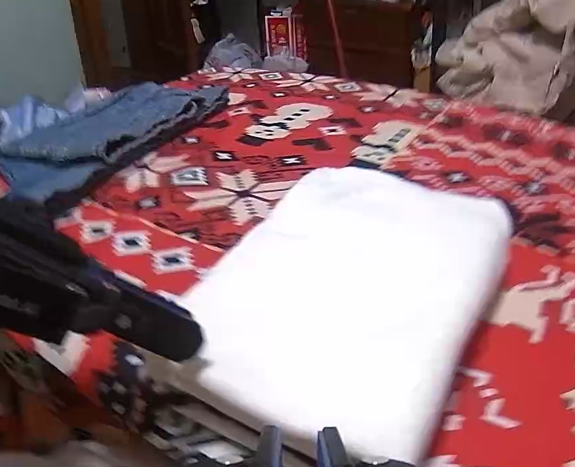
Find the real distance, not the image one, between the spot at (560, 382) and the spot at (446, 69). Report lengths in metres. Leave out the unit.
1.036
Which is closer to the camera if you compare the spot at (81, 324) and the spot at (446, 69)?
spot at (81, 324)
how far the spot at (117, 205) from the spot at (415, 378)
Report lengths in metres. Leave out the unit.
0.314
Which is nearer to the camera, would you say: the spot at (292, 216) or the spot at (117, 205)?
spot at (292, 216)
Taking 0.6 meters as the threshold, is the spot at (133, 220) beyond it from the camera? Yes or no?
No
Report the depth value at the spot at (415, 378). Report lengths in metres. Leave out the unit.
0.191
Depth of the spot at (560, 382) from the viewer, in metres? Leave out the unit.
0.231
